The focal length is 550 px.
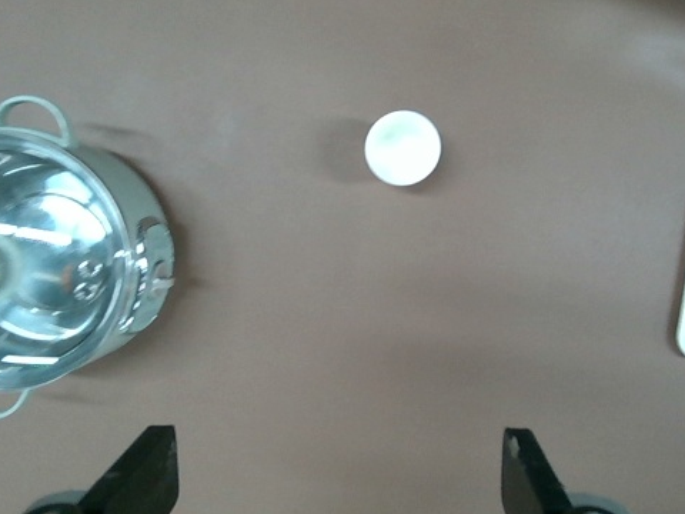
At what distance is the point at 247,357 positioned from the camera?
67.3 cm

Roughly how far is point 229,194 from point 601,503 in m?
0.609

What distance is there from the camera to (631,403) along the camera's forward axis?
2.244 feet

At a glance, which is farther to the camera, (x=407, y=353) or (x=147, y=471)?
(x=407, y=353)

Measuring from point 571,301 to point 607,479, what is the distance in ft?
0.775

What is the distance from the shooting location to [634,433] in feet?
2.254

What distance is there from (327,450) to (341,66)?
1.519 ft

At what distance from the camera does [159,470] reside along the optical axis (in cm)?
14.3

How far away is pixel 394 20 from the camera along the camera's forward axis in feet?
2.113

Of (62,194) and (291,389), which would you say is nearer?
(62,194)

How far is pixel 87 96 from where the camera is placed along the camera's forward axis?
64.6 centimetres

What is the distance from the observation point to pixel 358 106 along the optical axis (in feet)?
2.137

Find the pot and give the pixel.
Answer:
[34, 264]

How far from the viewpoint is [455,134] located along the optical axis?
2.150ft

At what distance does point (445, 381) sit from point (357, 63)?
399 mm

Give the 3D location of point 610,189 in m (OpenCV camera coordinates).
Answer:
(0.331, -0.084, 0.663)

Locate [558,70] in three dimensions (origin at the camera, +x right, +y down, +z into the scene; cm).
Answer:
(26.2, -22.6, 65.1)

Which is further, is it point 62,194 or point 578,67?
point 578,67
